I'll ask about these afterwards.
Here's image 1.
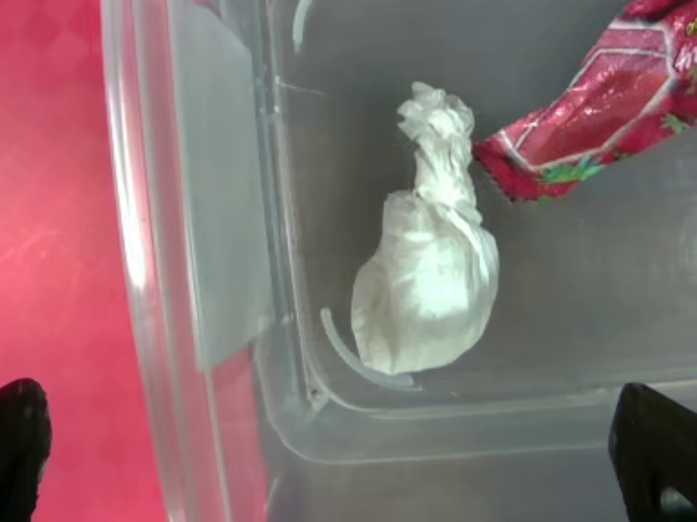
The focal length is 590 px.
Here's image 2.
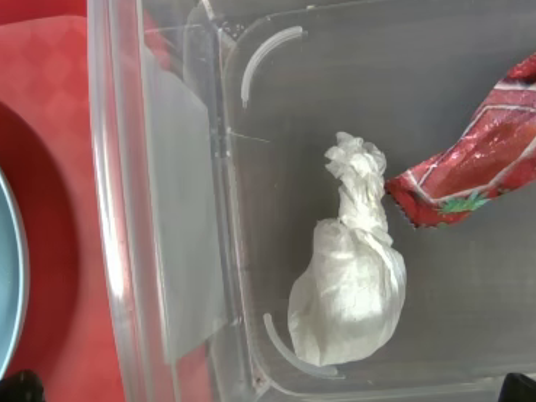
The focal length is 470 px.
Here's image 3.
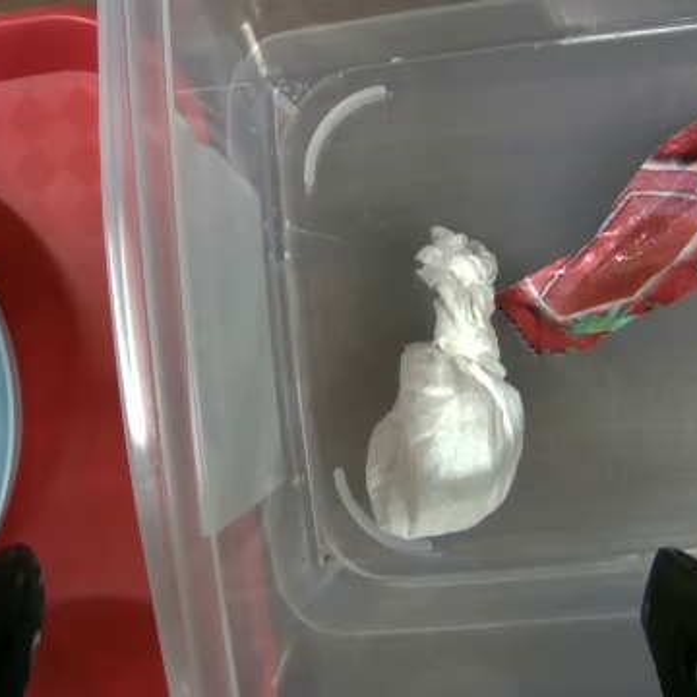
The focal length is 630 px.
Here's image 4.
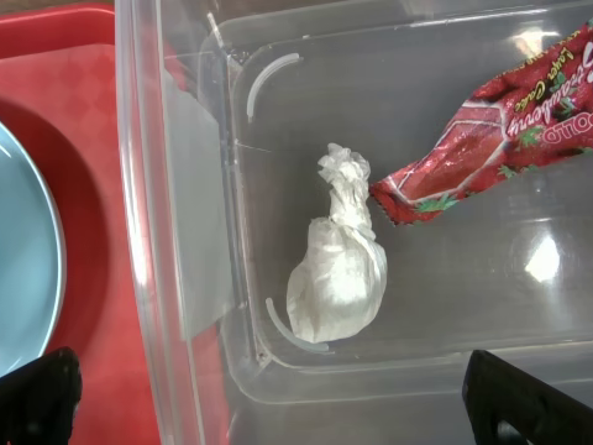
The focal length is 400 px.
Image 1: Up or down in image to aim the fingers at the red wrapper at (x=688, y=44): Up
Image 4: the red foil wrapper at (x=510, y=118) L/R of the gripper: Right
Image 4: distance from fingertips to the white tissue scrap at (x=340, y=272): 3 inches
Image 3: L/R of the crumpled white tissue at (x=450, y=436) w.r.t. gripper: Right
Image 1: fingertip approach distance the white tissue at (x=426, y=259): 3 inches
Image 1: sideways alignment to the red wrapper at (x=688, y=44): Right 4 inches
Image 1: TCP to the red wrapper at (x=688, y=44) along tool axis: 4 inches
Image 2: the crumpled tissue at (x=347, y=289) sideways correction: Right 1 inch
